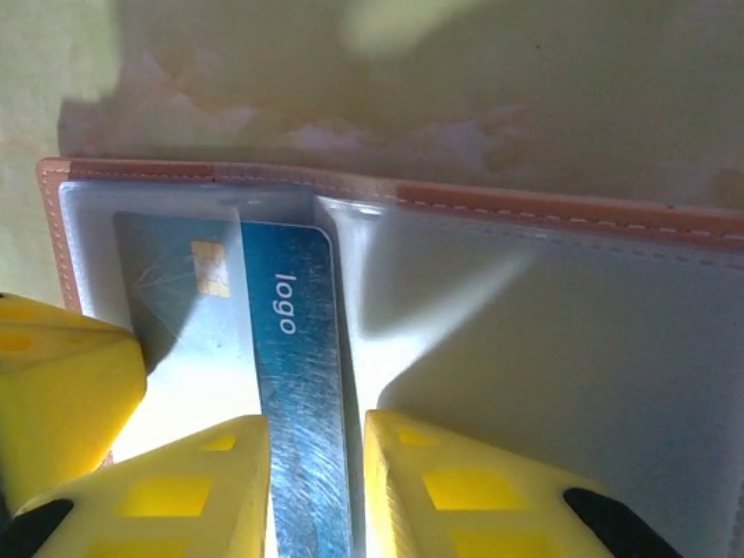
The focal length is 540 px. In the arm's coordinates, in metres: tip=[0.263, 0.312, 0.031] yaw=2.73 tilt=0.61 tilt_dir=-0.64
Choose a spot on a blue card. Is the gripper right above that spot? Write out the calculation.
Blue card: pixel (288, 310)
Going straight down, the gripper lands at: (343, 411)
Error right in the image ≈ -0.010 m
Error up in the image ≈ 0.018 m
Image right, in the arm's axes = (cos(yaw), sin(yaw)) = (cos(2.73), sin(2.73)) = (-0.916, 0.400)
Image up, in the arm's axes = (-sin(yaw), cos(yaw)) = (-0.400, -0.916)
Move = error right · image right + error up · image up = -0.010 · (-0.916, 0.400) + 0.018 · (-0.400, -0.916) = (0.002, -0.020) m
Goal = tip + move = (0.263, 0.312) + (0.002, -0.020) = (0.265, 0.292) m
Length of the move = √(0.002² + (-0.020)²) = 0.02010 m
Lined up (within 0.02 m)? 0.02010 ≥ 0.02, so no
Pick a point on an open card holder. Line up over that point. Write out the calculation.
Open card holder: pixel (551, 207)
Going straight down, the gripper lands at: (343, 411)
Error right in the image ≈ 0.031 m
Error up in the image ≈ 0.042 m
Image right, in the arm's axes = (cos(yaw), sin(yaw)) = (cos(2.73), sin(2.73)) = (-0.916, 0.400)
Image up, in the arm's axes = (-sin(yaw), cos(yaw)) = (-0.400, -0.916)
Move = error right · image right + error up · image up = 0.031 · (-0.916, 0.400) + 0.042 · (-0.400, -0.916) = (-0.045, -0.026) m
Goal = tip + move = (0.263, 0.312) + (-0.045, -0.026) = (0.218, 0.286) m
Length of the move = √((-0.045)² + (-0.026)²) = 0.052 m
Lined up before the move (within 0.02 m)? 0.052 ≥ 0.02, so no
